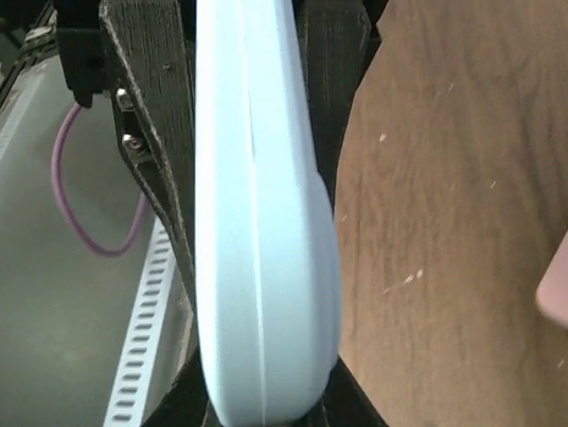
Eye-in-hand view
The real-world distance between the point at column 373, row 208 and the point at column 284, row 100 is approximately 34.3 cm.
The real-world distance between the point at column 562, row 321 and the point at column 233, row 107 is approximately 30.6 cm.
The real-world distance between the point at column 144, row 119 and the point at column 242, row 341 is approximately 6.4 cm.
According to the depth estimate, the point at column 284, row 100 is 7.7 cm from the camera.
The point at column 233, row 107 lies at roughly 7.6 cm from the camera.
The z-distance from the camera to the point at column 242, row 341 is 6.2 cm.
